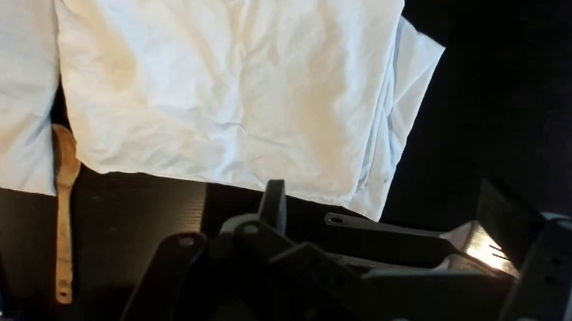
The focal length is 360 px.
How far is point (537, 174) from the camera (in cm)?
44.5
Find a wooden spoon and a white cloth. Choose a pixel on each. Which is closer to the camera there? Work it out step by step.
Wooden spoon: at (64, 144), depth ≈ 43.8 cm
White cloth: at (240, 87), depth ≈ 38.5 cm
Compare the depths: 38.5 < 43.8
Answer: white cloth
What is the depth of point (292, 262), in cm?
9.1
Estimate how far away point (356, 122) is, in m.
0.397
